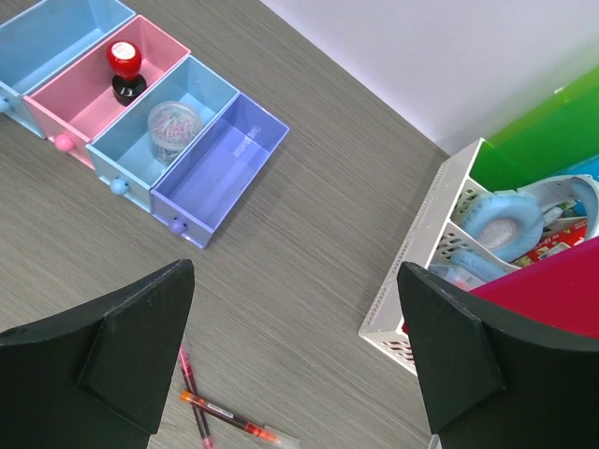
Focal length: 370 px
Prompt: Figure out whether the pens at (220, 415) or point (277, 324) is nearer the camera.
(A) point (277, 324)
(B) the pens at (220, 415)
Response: (B)

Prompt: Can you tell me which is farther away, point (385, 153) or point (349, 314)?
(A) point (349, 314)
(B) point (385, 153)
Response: (B)

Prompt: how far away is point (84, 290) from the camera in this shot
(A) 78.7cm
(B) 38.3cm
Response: (B)

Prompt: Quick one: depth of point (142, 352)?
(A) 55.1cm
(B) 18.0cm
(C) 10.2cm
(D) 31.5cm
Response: (C)

